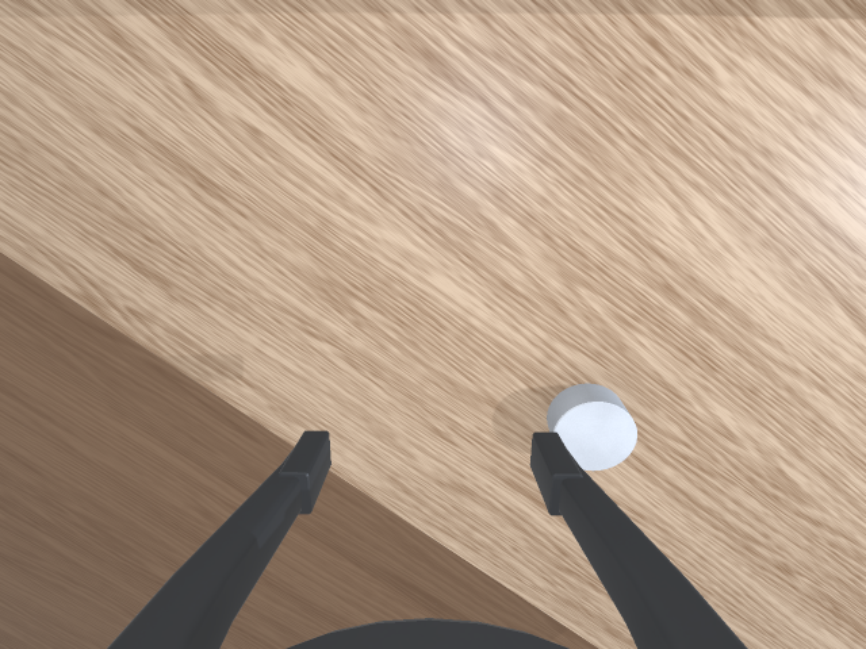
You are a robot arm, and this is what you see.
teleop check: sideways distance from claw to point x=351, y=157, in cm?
left 4.7
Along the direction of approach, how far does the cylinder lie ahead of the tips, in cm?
8.3
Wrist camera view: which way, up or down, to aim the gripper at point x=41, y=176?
up
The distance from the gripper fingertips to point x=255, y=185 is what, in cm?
19.5
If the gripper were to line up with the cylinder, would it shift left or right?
right
